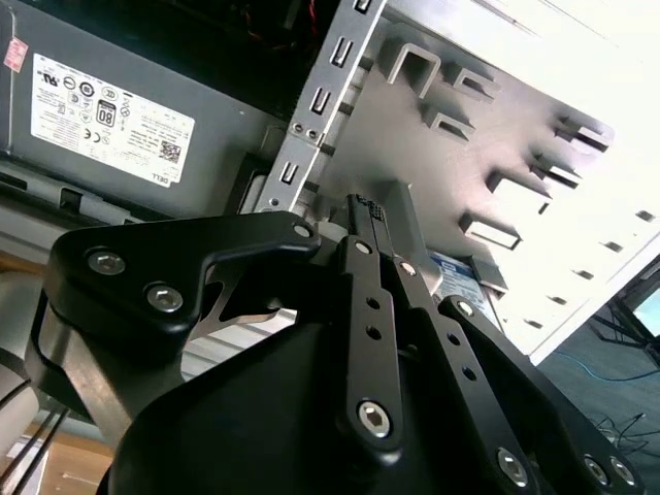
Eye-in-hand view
Camera distance of the surface at x=139, y=192?
223 millimetres.
Camera distance of the surface at x=484, y=274?
396 millimetres.
Camera distance of the surface at x=76, y=116?
202 millimetres.
Camera distance of the surface at x=272, y=378?
72 millimetres.
Camera distance of the surface at x=652, y=341?
1133 millimetres.
